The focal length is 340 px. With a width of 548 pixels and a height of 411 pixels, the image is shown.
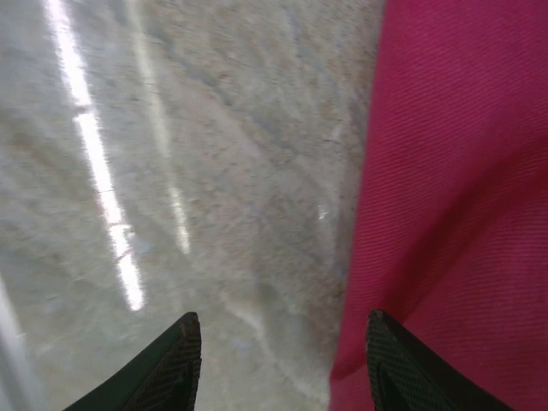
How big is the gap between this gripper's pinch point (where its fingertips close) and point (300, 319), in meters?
0.05

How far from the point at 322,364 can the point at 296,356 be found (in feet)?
0.04

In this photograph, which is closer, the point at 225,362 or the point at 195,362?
the point at 195,362

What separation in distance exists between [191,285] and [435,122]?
10.9 cm

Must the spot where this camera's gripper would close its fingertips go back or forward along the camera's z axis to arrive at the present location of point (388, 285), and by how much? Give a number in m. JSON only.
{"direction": "forward", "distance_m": 0.027}

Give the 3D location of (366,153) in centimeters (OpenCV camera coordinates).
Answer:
(3.1, -1.9, 11.8)

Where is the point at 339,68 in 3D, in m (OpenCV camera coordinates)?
(0.022, -0.050, 0.120)

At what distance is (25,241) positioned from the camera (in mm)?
127

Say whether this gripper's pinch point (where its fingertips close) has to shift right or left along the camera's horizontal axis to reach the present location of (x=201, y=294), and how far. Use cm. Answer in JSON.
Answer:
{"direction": "left", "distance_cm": 3.3}

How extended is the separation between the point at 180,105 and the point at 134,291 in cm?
7.6

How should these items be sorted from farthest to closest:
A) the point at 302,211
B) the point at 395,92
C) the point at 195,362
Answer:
the point at 302,211 > the point at 395,92 > the point at 195,362

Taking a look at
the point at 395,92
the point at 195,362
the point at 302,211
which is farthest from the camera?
the point at 302,211

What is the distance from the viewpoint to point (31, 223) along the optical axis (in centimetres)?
12.5

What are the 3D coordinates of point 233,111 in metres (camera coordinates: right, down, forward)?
(-0.016, -0.034, 0.121)

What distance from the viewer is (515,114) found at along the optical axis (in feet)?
0.37

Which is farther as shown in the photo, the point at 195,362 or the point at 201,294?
the point at 201,294

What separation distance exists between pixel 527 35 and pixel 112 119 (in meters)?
0.14

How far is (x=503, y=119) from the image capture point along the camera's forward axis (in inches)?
4.48

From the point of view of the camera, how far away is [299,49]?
4.63 inches

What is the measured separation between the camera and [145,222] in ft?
0.42

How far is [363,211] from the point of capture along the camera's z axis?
119mm

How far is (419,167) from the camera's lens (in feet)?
0.37

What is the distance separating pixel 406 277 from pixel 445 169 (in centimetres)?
4.1

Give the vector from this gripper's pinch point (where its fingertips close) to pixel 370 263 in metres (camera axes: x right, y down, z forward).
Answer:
(0.031, -0.015, 0.025)

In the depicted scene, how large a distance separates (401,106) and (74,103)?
0.365 ft

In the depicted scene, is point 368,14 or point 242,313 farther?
point 242,313

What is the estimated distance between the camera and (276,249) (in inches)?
5.35
